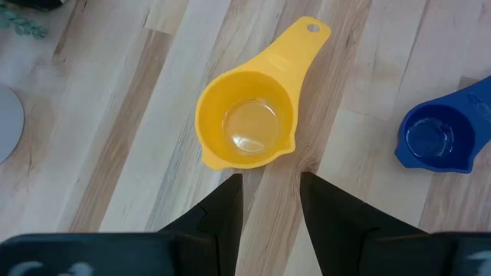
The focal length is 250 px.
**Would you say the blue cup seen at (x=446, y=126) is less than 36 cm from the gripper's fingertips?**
Yes.

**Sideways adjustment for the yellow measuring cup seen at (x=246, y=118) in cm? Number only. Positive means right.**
-1.2

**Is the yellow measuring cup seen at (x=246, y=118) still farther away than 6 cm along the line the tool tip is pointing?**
Yes.

